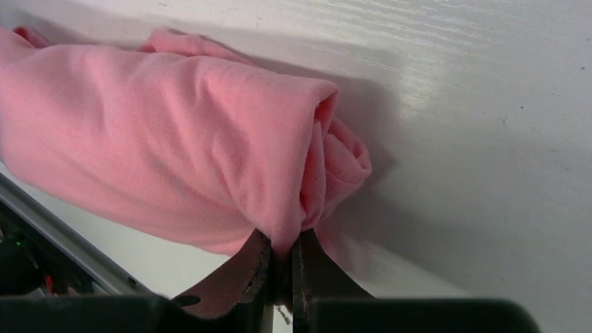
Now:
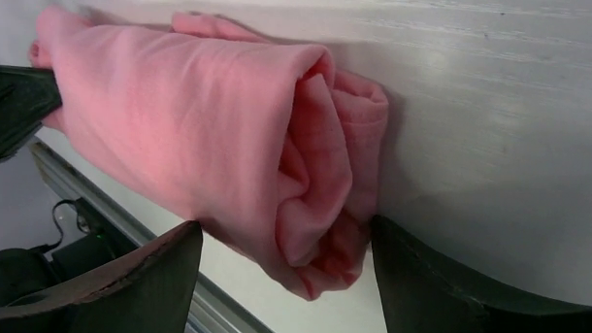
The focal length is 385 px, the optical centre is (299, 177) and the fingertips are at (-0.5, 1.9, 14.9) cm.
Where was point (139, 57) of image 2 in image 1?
[133, 81]
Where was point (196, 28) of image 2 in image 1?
[181, 47]
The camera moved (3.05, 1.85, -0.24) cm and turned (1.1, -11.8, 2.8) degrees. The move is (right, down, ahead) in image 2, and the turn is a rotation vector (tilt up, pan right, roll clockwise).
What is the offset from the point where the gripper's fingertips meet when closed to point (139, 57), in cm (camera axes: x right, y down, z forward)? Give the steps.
In image 1: (133, 81)
Lens distortion: small
Without the rotation = (133, 81) rotated by (-1.1, 11.8, -2.8) degrees = (217, 100)
Disparity in x = 217 - 139 = 78 px
Pixels from centre = 217 - 299 = -82 px
Depth = (focal length * move right - pixels from centre * move ahead) / disparity = (385 * 3.05 - (-82) * (-0.24)) / 78 = (1174.25 - 19.68) / 78 = 1154.57 / 78 = 14.8 cm
Right of the camera = (x - centre x) * depth / focal length = (139 - 299) * 14.8 / 385 = -6.2 cm
Down from the camera = (y - centre y) * depth / focal length = (57 - 177) * 14.8 / 385 = -4.6 cm
From the fingertips = (right, down, depth) - fingertips = (-6.2, -4.6, 14.8) - (-0.5, 1.9, 14.9) = (-5.7, -6.5, -0.1) cm
Between the fingers? no
